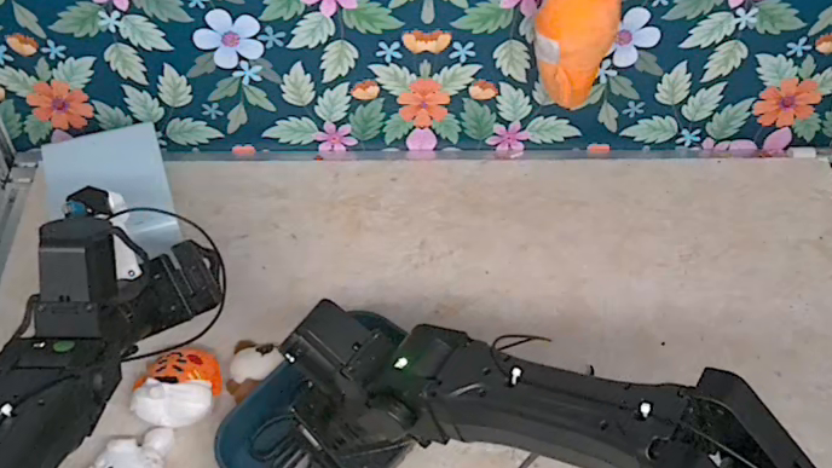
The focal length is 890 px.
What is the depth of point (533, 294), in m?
1.106
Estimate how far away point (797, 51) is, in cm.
113.8
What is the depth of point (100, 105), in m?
1.203
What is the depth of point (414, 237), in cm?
114.0
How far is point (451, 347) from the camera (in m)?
0.667
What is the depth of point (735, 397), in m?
0.540
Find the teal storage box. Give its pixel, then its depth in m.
(253, 411), 0.919 m
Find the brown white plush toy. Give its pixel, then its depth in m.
(253, 364), 0.989 m
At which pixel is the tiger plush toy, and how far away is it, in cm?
(180, 387), 94.0 cm
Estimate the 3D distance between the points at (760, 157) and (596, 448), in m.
0.827
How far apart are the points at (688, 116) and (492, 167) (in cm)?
27.8
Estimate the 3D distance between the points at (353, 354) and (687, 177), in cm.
70.4
